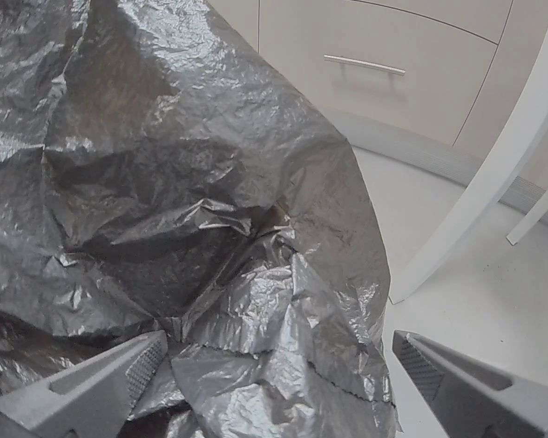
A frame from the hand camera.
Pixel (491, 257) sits 382 mm from the camera.
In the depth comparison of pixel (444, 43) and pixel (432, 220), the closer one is pixel (444, 43).
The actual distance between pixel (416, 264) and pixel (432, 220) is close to 232 mm.
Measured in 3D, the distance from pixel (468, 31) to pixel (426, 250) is 386 mm.
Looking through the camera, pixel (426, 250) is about 251 mm away.
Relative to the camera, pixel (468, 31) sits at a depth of 271 mm.
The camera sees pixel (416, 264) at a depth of 270 mm.
